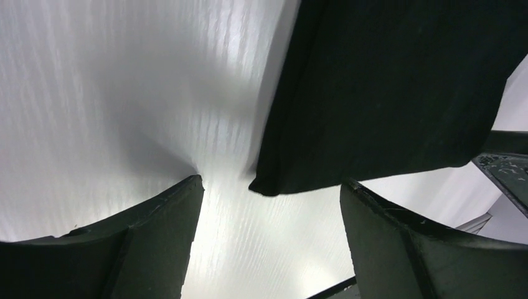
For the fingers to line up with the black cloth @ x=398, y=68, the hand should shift 86 mm right.
